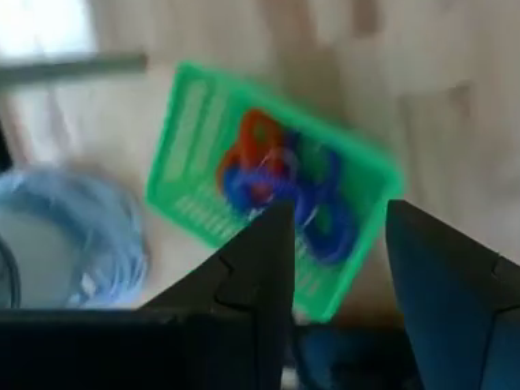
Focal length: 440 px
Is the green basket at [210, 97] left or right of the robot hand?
Left.
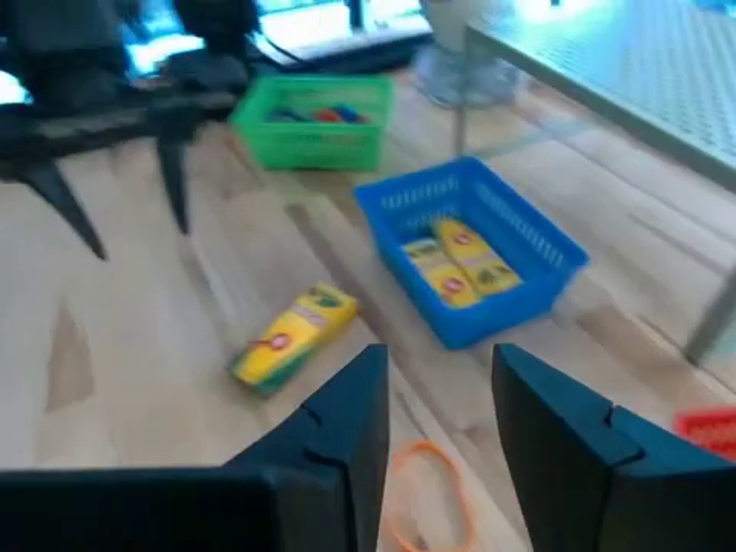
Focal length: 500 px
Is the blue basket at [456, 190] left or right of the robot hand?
Right.
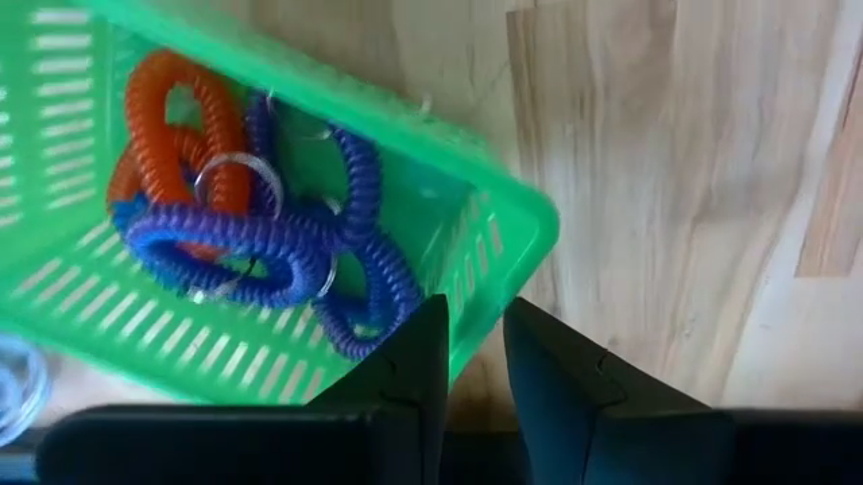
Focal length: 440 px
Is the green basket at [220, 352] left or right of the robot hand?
Left.
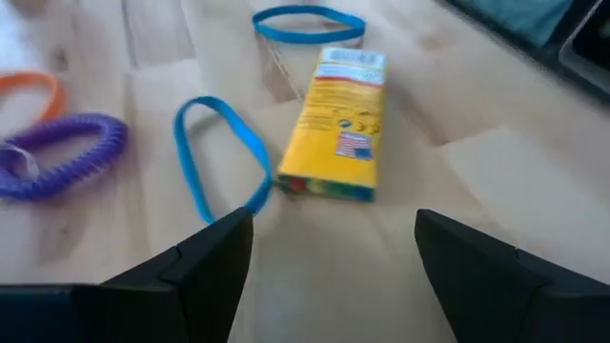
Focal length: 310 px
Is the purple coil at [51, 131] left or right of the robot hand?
Left.
